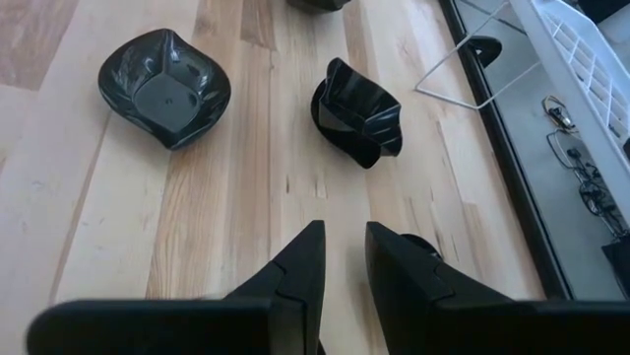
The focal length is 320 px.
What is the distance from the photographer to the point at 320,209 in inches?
10.91

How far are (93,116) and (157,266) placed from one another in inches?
4.61

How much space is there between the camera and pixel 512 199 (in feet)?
1.35

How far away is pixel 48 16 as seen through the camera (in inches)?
9.58

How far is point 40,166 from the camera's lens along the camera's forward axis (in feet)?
0.65

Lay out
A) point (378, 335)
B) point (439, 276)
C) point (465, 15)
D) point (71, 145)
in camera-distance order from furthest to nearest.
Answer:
point (465, 15)
point (378, 335)
point (71, 145)
point (439, 276)

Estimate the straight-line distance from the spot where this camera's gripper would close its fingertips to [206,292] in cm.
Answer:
14.1

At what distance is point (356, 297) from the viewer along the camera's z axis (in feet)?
0.84

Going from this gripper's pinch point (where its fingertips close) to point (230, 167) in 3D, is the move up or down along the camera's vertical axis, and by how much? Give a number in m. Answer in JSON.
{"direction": "up", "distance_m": 0.028}

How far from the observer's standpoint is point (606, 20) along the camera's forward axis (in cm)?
427.2

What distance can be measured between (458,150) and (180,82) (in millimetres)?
333

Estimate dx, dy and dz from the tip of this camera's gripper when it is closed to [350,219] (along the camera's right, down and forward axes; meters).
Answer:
(0.022, 0.018, 0.178)

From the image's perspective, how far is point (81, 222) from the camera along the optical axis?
0.640ft

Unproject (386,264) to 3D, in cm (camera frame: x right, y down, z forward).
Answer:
(1.9, 2.2, 8.3)

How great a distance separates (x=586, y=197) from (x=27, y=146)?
3.12 m

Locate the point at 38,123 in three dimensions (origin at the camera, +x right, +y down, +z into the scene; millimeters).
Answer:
(-181, -36, 208)

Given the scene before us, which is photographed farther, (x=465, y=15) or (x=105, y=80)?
(x=465, y=15)

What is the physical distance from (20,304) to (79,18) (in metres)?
0.22

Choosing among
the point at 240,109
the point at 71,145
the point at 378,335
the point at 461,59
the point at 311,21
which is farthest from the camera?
the point at 461,59

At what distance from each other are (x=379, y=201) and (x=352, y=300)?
9.9cm

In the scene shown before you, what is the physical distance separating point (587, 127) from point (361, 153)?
0.17 m

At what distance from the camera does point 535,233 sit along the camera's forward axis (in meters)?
0.38

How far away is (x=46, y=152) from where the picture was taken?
203 millimetres

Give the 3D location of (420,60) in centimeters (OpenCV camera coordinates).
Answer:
(15.6, -17.4, 46.9)

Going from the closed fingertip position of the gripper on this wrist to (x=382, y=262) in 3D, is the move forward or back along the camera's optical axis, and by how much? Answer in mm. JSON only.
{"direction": "back", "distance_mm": 23}

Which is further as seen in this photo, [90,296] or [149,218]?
[149,218]
